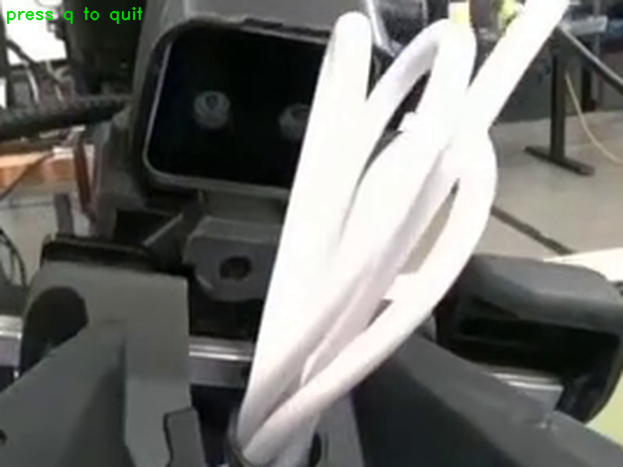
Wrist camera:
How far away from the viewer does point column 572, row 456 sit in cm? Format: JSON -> {"estimate_cm": 7.2}
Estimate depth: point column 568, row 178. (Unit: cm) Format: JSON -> {"estimate_cm": 373.9}
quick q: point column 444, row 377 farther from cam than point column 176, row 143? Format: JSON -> {"estimate": false}
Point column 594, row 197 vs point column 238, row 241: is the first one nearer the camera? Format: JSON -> {"estimate": false}
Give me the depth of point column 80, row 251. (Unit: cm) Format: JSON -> {"estimate_cm": 14.8}
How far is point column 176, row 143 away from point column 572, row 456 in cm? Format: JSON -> {"estimate_cm": 11.0}
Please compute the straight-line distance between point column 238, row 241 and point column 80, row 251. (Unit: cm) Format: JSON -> {"estimate_cm": 3.3}
